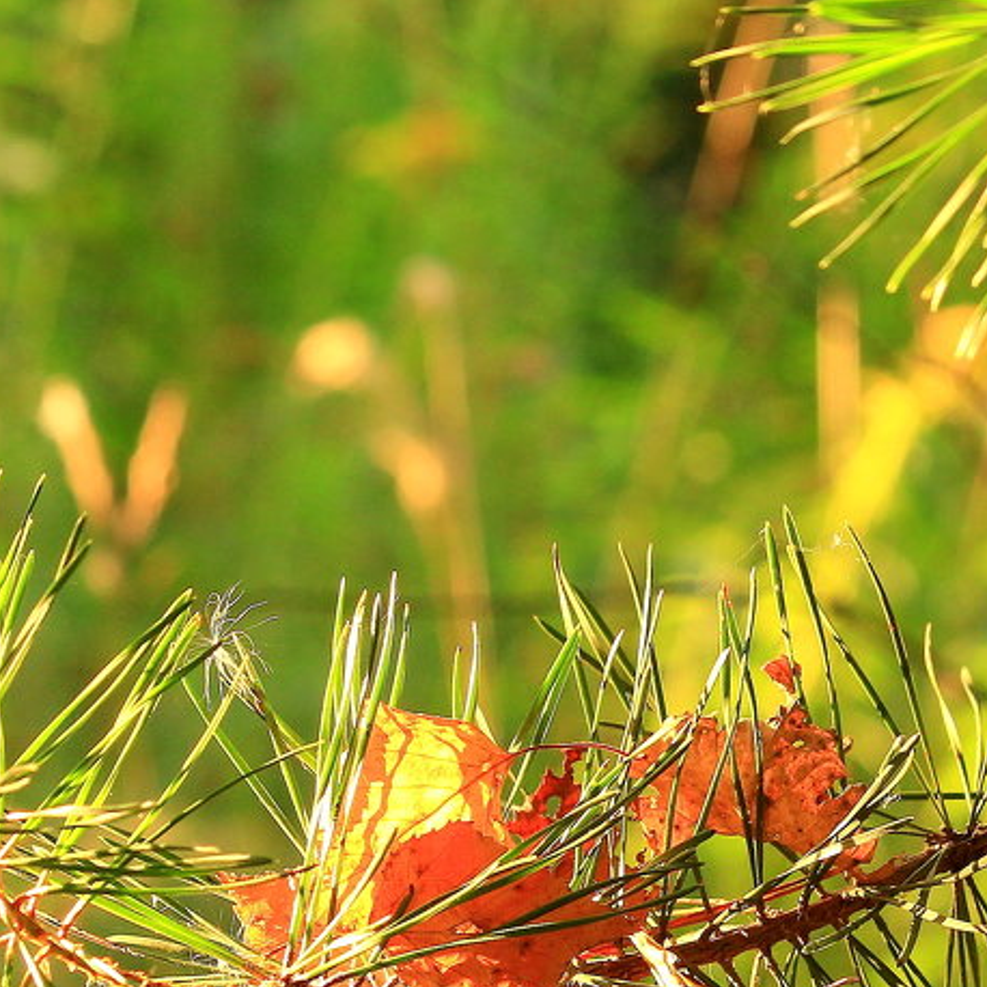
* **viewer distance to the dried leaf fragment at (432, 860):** 41.1 cm
